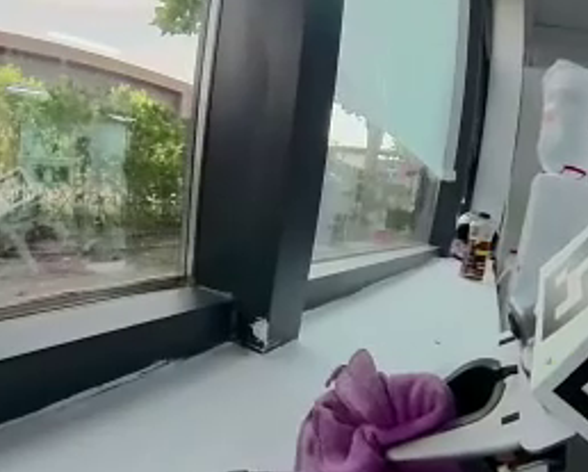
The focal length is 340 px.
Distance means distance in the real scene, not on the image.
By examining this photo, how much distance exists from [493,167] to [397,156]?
1832mm

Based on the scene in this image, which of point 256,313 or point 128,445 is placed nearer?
point 128,445

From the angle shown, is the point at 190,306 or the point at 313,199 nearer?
the point at 190,306

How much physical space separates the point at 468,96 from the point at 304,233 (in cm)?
181.8

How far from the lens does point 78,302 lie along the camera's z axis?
0.271 m

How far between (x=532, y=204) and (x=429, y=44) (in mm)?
777

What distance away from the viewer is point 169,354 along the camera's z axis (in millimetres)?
288

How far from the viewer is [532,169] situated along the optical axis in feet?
7.741

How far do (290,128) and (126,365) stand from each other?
260 mm

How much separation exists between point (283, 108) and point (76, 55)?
7.69 inches

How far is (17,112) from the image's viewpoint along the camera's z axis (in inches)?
8.92

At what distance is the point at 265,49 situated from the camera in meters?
0.342

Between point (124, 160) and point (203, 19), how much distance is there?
0.196m

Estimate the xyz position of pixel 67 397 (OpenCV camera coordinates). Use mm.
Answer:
(-165, 114, 200)

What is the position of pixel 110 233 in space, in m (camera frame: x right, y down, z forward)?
(-0.181, -0.007, 0.317)

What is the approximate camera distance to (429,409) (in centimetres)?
19.4

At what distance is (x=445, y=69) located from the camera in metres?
1.493

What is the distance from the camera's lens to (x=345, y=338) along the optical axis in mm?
442

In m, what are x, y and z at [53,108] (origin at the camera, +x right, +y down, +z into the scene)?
(-0.199, -0.119, 0.253)

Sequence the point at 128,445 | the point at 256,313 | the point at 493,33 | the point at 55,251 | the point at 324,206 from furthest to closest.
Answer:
the point at 493,33 > the point at 324,206 > the point at 256,313 > the point at 55,251 > the point at 128,445

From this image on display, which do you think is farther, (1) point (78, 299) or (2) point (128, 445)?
(1) point (78, 299)

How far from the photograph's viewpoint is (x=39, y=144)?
0.247m

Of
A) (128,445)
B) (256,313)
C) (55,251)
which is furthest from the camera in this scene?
(256,313)
